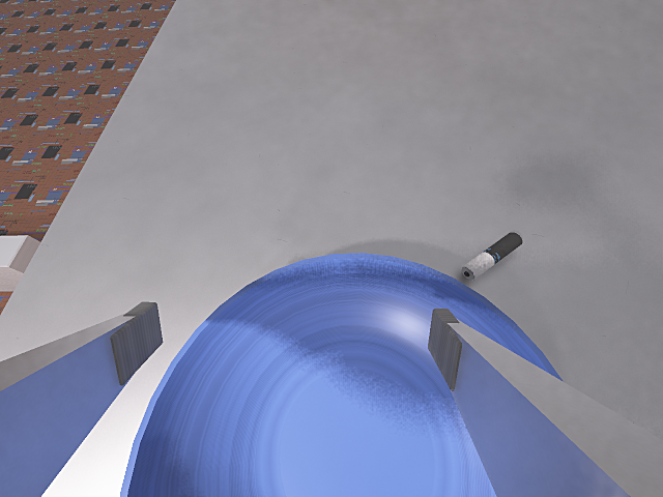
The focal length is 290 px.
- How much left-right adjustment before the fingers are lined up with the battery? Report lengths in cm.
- Should be 11.5 centimetres to the right.
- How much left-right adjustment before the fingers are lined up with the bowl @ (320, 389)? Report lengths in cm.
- Should be 0.8 centimetres to the right.
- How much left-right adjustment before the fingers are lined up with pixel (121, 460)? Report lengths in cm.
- Should be 9.4 centimetres to the left.
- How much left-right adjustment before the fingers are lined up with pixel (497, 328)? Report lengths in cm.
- Should be 9.3 centimetres to the right.
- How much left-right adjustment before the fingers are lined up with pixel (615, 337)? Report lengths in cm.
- Should be 17.7 centimetres to the right.
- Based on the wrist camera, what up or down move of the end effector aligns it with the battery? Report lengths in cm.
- 0.7 centimetres up in the tool frame.
